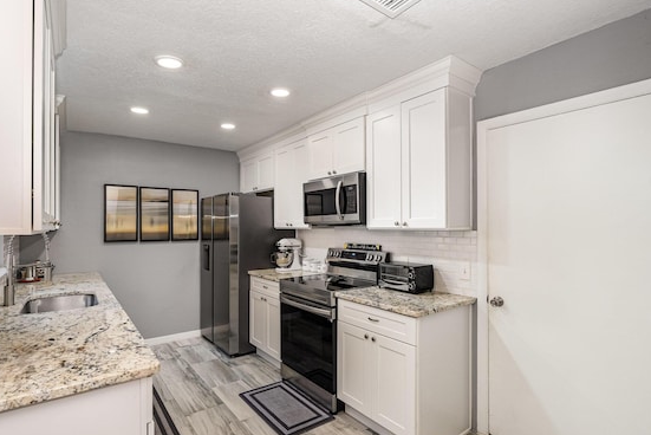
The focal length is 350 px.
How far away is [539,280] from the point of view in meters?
2.23

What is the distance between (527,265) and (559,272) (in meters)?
0.17

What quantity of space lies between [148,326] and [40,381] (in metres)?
3.44

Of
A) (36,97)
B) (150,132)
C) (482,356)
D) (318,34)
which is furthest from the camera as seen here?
(150,132)

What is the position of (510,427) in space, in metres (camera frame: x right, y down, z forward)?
(1.19, 1.35, 2.32)

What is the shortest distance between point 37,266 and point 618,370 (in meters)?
4.38

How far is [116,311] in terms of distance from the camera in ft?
6.50

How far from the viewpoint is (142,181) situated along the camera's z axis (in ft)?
13.7

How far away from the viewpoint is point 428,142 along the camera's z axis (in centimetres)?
248

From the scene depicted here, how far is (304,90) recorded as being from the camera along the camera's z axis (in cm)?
277

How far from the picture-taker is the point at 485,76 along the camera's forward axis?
8.25ft

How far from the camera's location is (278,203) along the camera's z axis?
13.3ft

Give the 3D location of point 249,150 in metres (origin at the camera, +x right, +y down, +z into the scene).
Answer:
(-1.00, -0.87, 4.61)

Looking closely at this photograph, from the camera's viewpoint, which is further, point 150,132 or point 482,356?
point 150,132

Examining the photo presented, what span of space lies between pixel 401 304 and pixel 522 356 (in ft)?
2.68

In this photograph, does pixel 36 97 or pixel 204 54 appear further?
pixel 204 54

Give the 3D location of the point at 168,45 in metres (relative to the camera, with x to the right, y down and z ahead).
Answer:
(-0.91, -1.00, 2.03)

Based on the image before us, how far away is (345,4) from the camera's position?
171 cm

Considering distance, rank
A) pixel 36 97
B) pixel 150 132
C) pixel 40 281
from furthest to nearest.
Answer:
pixel 150 132 → pixel 40 281 → pixel 36 97

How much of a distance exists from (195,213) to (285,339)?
221 centimetres

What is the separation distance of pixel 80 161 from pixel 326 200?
2.82m

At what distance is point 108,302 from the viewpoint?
2242mm

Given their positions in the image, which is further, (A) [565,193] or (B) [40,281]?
(B) [40,281]
